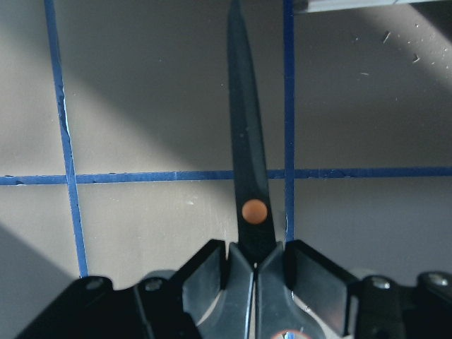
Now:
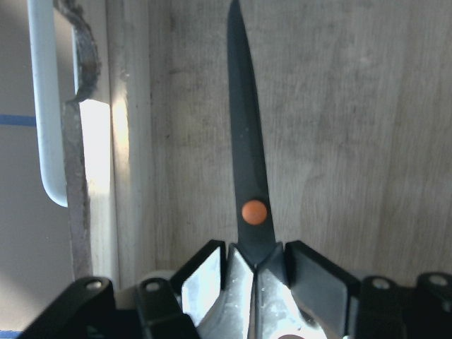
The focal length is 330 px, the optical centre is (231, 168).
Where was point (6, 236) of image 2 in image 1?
[118, 64]
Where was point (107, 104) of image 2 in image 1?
out of view
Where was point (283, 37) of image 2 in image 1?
out of view
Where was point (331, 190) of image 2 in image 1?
out of view
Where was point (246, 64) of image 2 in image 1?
moved
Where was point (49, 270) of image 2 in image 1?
[163, 100]
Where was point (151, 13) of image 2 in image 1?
out of view
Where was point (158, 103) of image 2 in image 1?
out of view
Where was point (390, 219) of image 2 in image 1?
out of view
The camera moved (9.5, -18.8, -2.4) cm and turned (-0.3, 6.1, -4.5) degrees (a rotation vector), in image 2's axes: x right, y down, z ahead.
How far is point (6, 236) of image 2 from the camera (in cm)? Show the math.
Same point in image 1: (118, 64)
Lens distortion: small
Corrected for the turn = (118, 64) rotated by (0.3, -6.1, 4.5) degrees = (86, 47)
Shift in y = 47 − 236 = -189 px
Pixels from centre = 47 − 168 = -121 px
Depth = (focal length × move down − pixels from centre × move ahead) ÷ shift = (330 × (-18.8) − (-121) × (-2.4)) ÷ (-189) = (-6204 − 290.4) ÷ (-189) = -6494.4 ÷ (-189) = 34.4 cm
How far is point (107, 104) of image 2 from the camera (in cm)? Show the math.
Same point in image 1: out of view, so can't triangulate
Depth by eye ≈ 17.5 cm
